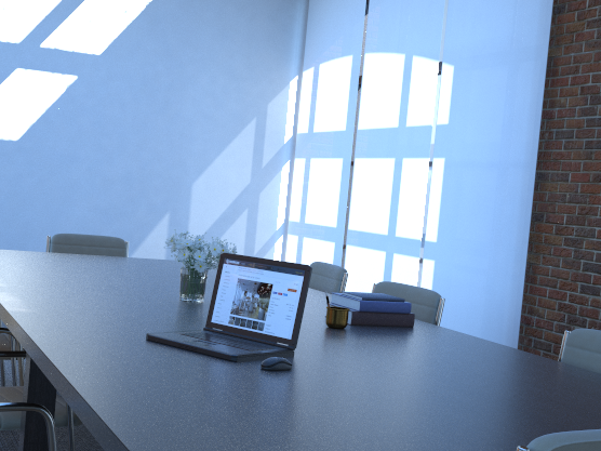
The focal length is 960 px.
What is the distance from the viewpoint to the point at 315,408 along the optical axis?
224cm

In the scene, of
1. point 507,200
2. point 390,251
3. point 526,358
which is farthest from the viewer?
point 390,251

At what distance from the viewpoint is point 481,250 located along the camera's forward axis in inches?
259

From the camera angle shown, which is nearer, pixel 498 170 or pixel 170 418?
pixel 170 418

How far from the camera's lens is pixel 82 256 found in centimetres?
592

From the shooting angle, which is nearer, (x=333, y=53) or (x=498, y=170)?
(x=498, y=170)

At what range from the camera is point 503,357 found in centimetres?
337

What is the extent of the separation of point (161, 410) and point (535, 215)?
179 inches

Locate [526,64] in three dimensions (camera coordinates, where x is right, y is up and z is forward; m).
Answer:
(1.46, 1.04, 6.30)

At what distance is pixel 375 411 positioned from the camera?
2275mm

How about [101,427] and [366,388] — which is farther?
[366,388]

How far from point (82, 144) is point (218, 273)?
19.3 feet

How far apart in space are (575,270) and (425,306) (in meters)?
1.70

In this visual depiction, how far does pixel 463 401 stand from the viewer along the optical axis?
8.21 feet

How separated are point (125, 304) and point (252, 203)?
5720mm

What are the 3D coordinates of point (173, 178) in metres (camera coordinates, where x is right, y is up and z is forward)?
(-1.22, 0.45, 9.14)

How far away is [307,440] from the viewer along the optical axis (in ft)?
6.34

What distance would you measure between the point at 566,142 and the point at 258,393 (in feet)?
13.6

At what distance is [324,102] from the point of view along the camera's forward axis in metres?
9.01

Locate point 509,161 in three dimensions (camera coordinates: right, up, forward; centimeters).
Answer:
(137, 42, 638)

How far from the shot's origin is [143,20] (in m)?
8.93

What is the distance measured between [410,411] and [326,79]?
22.7 feet

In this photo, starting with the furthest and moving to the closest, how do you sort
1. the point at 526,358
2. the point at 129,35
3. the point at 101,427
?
the point at 129,35 → the point at 526,358 → the point at 101,427
